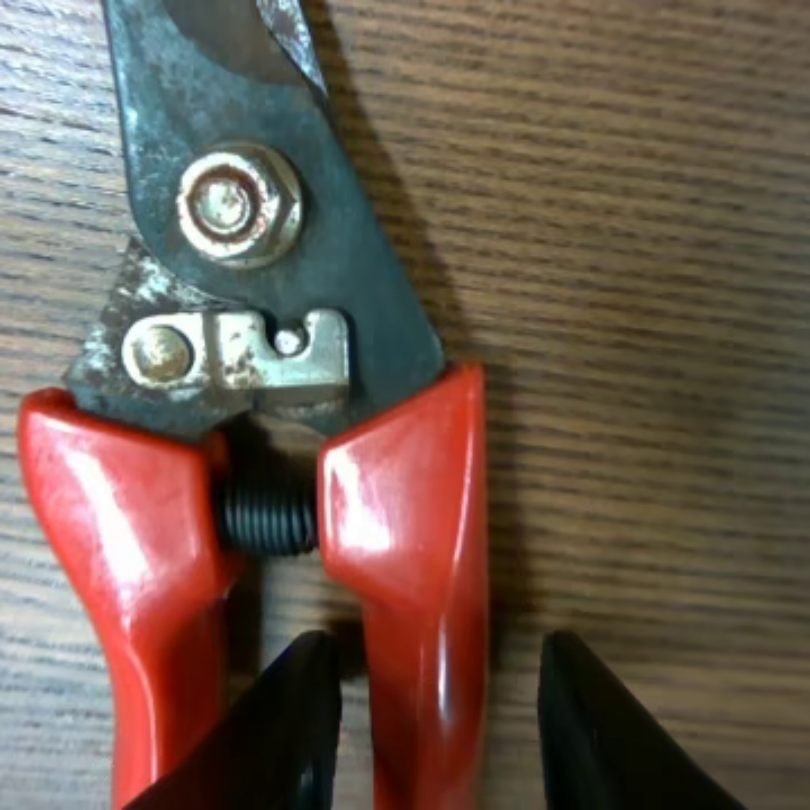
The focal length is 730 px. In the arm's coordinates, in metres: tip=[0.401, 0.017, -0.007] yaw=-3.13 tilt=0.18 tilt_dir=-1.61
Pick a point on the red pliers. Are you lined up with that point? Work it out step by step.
Red pliers: pixel (262, 318)
Where the gripper would land: (441, 666)
Gap right in the image ≈ -0.018 m
Gap up in the image ≈ 0.046 m
Image right, in the arm's axes = (cos(yaw), sin(yaw)) = (cos(-3.13), sin(-3.13)) = (-1.000, -0.012)
Image up, in the arm's axes = (-sin(yaw), cos(yaw)) = (0.012, -1.000)
Move = gap right · image right + gap up · image up = -0.018 · (-1.000, -0.012) + 0.046 · (0.012, -1.000) = (0.019, -0.046) m
New position = tip + move = (0.401, 0.017) + (0.019, -0.046) = (0.420, -0.029) m
Length of the move = √(0.019² + (-0.046)²) = 0.050 m
Lined up (within 0.02 m)? 0.050 ≥ 0.02, so no
